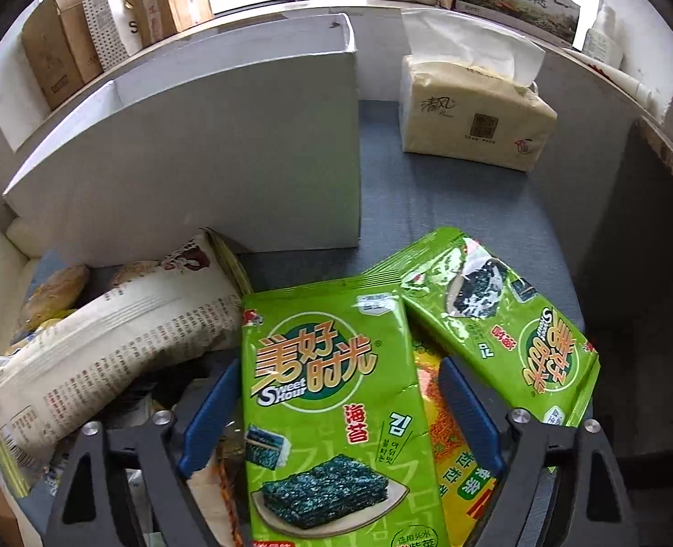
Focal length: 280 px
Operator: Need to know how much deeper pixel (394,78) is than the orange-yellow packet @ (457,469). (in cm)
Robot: 19.0
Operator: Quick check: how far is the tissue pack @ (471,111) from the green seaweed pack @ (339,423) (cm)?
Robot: 23.4
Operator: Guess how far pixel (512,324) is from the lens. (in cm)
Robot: 12.4
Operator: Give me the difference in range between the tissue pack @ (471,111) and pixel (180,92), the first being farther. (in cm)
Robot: 9.8
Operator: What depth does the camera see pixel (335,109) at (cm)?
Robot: 9.8
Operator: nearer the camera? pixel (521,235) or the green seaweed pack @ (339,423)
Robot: green seaweed pack @ (339,423)
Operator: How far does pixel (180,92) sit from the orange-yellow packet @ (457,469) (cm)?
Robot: 19.1
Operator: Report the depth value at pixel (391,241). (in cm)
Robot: 18.1
